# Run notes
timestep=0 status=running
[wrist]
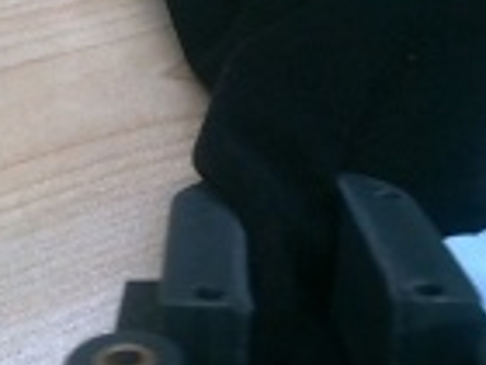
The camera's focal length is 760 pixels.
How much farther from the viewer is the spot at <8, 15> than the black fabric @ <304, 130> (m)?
~0.030 m

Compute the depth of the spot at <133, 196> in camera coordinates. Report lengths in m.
~0.120 m

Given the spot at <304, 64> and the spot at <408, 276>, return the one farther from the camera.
the spot at <304, 64>

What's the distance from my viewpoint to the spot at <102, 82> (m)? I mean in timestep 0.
~0.129 m

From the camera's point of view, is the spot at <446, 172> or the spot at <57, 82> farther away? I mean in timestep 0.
the spot at <57, 82>

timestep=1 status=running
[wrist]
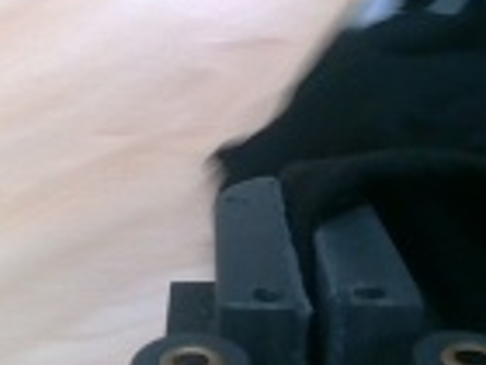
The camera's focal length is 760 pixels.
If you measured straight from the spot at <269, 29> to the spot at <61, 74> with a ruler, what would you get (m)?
~0.067 m

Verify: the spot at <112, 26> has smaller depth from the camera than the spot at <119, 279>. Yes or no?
no

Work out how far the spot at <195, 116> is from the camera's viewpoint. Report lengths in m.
~0.225 m

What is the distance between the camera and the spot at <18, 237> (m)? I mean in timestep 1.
~0.204 m

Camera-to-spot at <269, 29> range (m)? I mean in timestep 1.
~0.243 m

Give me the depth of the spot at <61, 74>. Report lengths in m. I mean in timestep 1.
~0.234 m

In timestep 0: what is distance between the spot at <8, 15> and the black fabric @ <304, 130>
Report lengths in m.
~0.062 m

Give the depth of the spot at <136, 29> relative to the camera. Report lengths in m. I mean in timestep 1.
~0.243 m

